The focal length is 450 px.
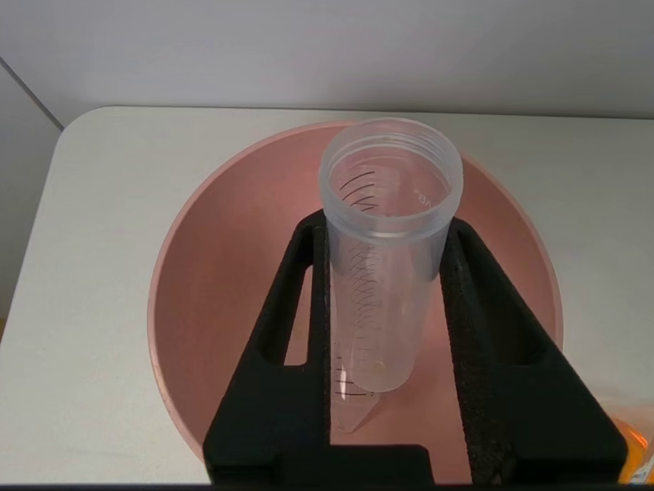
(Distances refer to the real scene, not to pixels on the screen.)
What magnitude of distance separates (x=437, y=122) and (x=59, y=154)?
0.228 m

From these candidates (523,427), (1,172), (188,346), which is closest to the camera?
(523,427)

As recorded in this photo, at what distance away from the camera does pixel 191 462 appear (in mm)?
213

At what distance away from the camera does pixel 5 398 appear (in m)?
0.223

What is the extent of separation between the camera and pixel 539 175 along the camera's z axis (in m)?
0.267

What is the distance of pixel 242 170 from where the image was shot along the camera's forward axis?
0.615ft

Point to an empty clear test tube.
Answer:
[385,273]

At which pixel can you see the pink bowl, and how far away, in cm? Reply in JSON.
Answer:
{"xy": [230, 273], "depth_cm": 20.7}

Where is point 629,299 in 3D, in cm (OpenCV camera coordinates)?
(16.6, 3.0, 24.0)

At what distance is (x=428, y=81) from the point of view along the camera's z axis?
0.260m

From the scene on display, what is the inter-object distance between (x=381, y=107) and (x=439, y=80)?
40 mm

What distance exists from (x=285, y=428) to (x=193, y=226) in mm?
125

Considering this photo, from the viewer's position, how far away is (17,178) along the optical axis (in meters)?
0.371

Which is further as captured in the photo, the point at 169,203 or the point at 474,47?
the point at 169,203

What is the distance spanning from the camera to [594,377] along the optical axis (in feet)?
0.740

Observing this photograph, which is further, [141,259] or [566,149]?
[566,149]

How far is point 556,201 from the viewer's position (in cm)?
26.1

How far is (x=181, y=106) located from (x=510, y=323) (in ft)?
0.835

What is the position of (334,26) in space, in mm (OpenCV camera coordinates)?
(4, -110, 226)
